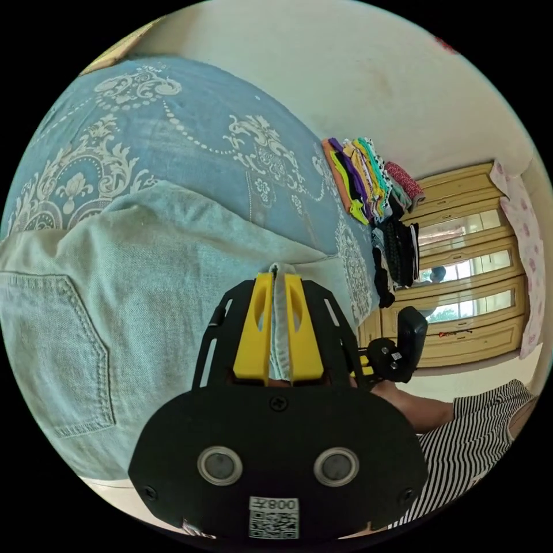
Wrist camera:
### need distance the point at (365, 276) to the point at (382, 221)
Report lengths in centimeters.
~56.7 centimeters.

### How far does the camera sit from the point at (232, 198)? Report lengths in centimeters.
~25.4 centimeters.

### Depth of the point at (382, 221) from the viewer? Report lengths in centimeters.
~96.8 centimeters.

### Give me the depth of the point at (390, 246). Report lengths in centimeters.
~88.3 centimeters.

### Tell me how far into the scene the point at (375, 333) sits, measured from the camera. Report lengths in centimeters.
~155.1 centimeters.

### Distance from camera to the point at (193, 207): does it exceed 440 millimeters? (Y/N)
N.

